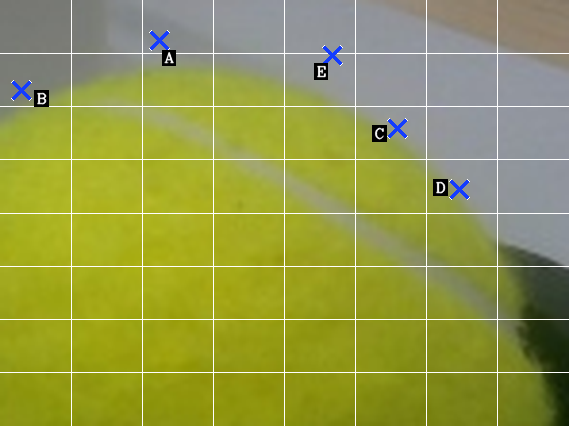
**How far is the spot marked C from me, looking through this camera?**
31.2 centimetres

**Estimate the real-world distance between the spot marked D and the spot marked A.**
13.5 centimetres

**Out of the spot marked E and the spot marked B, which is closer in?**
the spot marked B

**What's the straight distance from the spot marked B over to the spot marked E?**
14.5 centimetres

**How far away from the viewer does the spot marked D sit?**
28.9 centimetres

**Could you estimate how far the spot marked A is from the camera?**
34.4 centimetres

